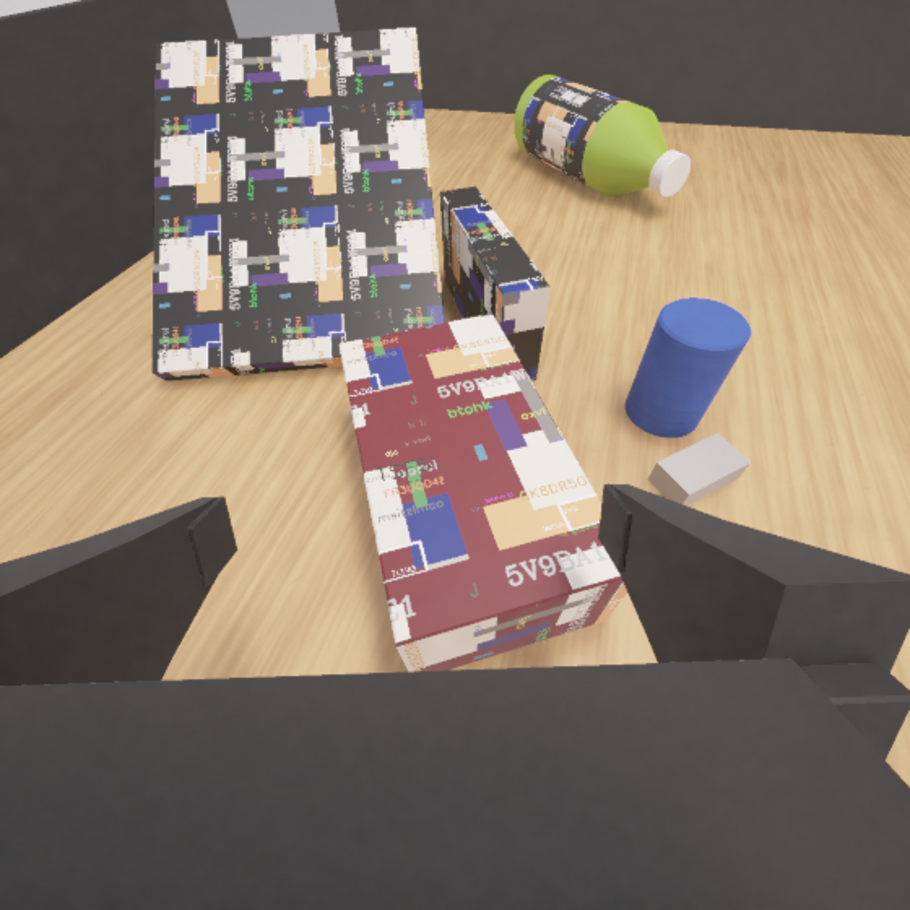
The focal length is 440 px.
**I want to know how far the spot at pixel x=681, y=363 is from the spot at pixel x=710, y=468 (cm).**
~5.1 centimeters

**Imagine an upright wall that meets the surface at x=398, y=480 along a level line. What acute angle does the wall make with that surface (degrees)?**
~90°

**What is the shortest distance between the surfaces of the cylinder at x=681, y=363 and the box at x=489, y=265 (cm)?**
~5.2 centimeters

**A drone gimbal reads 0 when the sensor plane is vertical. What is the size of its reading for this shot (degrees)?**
~52°

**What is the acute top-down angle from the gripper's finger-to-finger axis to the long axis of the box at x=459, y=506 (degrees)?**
~76°

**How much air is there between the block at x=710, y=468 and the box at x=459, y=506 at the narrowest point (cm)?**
~5.2 centimeters

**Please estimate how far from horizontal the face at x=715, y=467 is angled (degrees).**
~0°

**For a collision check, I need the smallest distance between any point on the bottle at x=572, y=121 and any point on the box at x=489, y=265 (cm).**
~15.7 centimeters

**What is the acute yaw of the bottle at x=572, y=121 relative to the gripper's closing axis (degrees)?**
~63°

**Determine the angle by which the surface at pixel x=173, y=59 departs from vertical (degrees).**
~61°

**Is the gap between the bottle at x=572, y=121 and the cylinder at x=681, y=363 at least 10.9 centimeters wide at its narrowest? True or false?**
true

